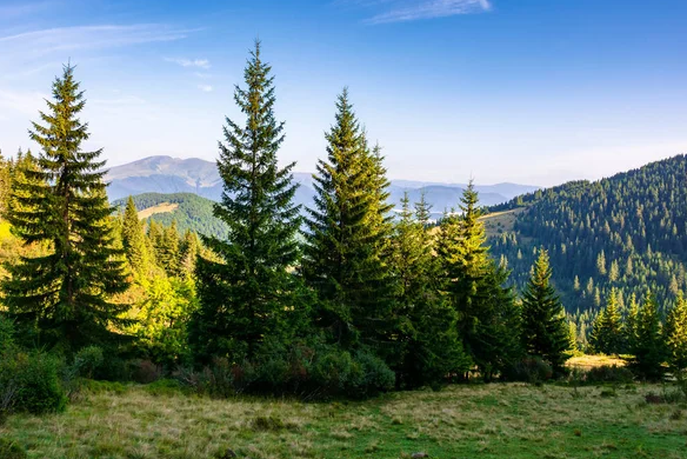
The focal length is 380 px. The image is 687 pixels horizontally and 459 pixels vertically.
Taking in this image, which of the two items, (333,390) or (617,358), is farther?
(617,358)

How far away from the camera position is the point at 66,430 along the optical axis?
856 cm

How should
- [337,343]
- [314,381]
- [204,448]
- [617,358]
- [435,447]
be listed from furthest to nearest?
[617,358]
[337,343]
[314,381]
[435,447]
[204,448]

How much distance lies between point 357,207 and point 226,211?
790 centimetres

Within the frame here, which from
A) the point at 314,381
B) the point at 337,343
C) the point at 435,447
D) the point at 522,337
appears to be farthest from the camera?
the point at 522,337

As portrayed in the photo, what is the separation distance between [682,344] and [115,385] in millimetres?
68068

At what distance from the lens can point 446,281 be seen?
32326 millimetres

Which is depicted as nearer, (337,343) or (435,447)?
(435,447)

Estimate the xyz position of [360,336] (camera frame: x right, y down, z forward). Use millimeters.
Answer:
(1106, 6865, 24586)

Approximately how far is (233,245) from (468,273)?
67.9 feet

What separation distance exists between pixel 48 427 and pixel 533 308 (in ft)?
138

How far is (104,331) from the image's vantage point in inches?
892

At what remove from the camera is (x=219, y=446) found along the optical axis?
888 cm

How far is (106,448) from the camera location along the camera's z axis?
767 centimetres

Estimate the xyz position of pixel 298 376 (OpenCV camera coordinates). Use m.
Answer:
(-2.11, 6.83, 17.79)

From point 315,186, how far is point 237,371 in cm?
1197

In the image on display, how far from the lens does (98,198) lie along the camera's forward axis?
2134cm

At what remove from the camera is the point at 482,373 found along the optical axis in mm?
35014

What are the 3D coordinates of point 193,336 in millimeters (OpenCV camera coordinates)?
(-8115, 5771, 20670)

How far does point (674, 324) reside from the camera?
56.3 m

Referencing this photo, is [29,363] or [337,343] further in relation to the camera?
[337,343]

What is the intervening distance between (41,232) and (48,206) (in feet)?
5.53

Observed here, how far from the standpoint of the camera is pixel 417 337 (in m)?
25.6
